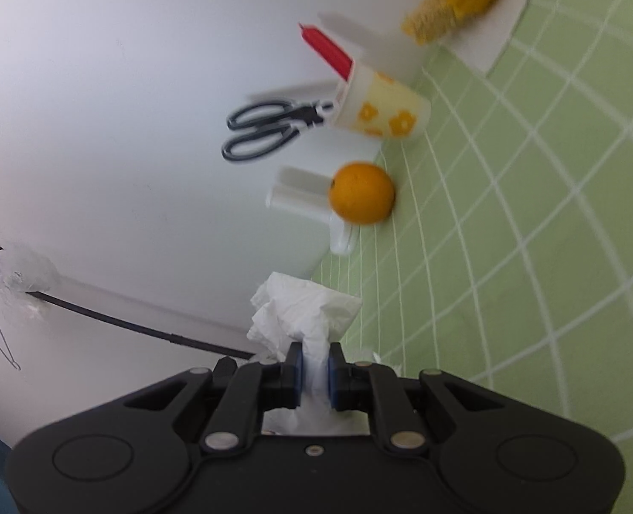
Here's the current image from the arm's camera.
Query: Along the viewing direction, how far away is the surface at (310, 178)? (in centimetres) No need to be exact.
Result: Roughly 40 cm
Query: I'm wondering how far the crumpled white tissue at (302, 312) is from the surface at (54, 329). (in centimetres) No need to be exact.
Result: Roughly 84 cm
Query: What's the camera depth reading for the crumpled white tissue at (302, 312)? (in centimetres) No need to be exact.
Result: Roughly 13 cm
Query: At what distance from the camera does the surface at (405, 370) appear? (in centimetres) No need to be exact.
Result: Roughly 19 cm
Query: What's the straight distance from the surface at (405, 370) over to the surface at (310, 178)? (in centimetres) No need to be exact.
Result: Roughly 28 cm
